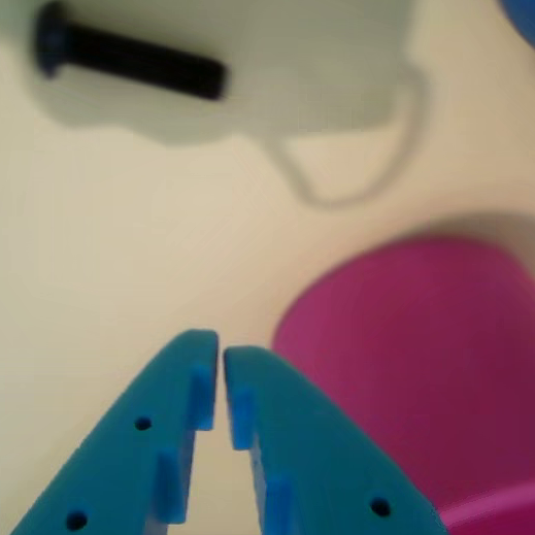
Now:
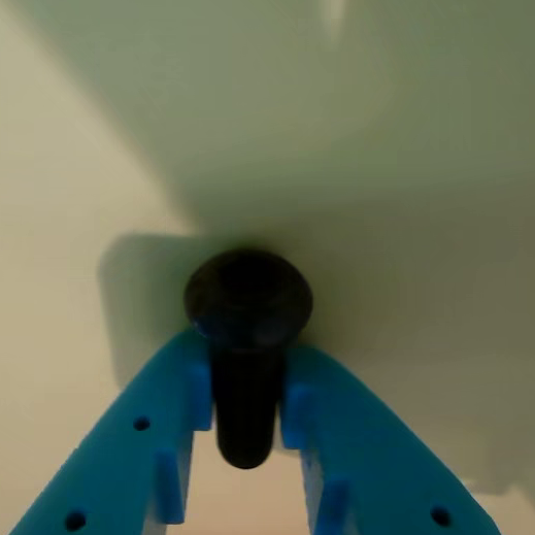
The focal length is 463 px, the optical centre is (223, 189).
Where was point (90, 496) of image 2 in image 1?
on the gripper
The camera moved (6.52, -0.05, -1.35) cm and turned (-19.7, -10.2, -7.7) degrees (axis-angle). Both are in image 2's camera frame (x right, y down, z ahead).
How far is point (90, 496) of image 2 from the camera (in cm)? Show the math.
Match in image 1: it moves with the camera, so can't triangulate
Depth by eye ~ 7.7 cm
